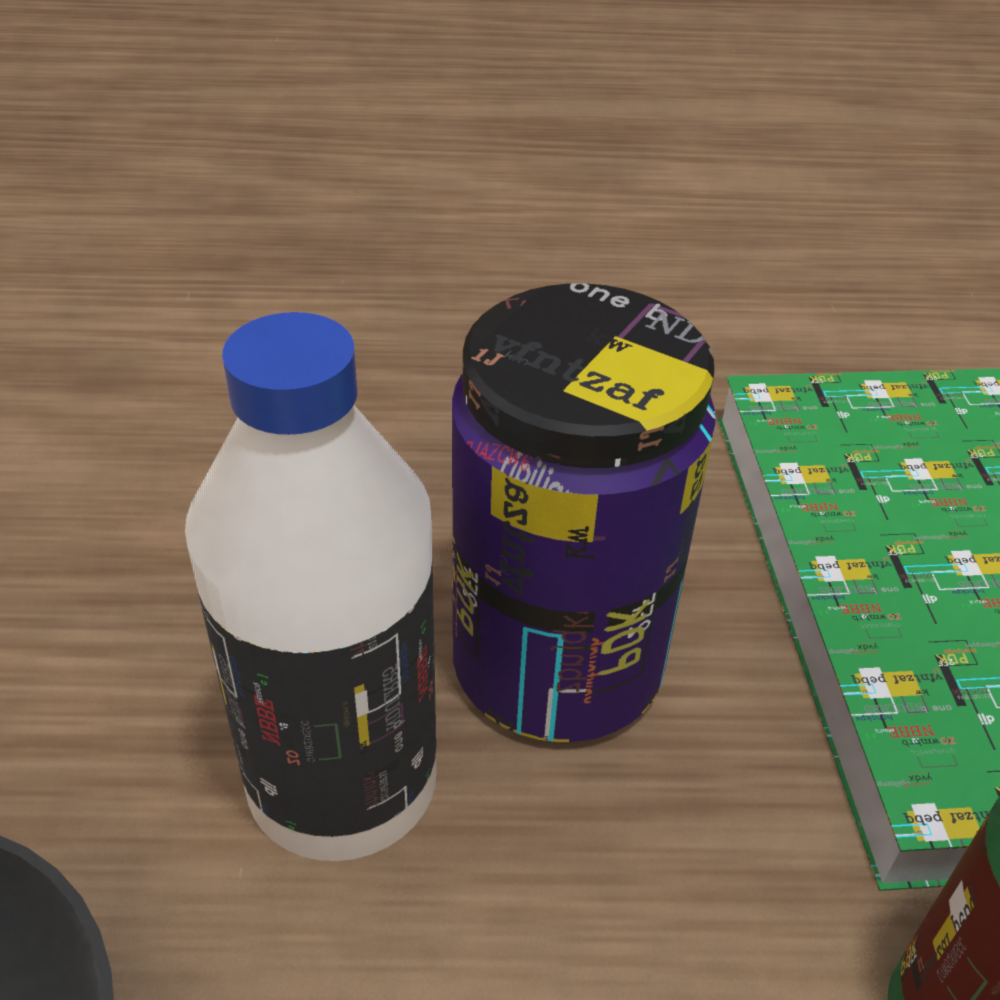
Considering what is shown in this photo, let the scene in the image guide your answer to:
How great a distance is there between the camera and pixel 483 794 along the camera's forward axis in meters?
0.377

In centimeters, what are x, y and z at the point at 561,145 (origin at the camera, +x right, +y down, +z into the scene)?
(3.9, -22.5, 71.7)

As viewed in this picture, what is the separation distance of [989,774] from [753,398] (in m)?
0.194

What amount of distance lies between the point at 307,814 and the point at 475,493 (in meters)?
0.110

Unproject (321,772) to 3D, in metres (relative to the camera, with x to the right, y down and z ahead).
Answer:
(-0.051, 0.078, 0.323)

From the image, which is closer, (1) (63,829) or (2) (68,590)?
(1) (63,829)

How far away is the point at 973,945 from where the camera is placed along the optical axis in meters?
0.276

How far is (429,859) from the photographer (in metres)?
0.359

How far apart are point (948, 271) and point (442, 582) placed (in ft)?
1.174

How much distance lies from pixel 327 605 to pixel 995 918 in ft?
0.571

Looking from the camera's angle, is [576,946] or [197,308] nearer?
[576,946]

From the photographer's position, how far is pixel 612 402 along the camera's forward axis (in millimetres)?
302

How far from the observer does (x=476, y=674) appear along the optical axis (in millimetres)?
382

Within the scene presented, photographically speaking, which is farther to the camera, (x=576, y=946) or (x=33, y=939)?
(x=576, y=946)

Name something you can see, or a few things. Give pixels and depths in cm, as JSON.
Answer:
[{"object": "bottle", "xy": [317, 597], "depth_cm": 27.4}]

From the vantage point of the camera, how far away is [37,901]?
0.311 meters

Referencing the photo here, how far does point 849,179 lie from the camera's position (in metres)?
0.694

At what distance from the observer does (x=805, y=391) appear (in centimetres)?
49.8
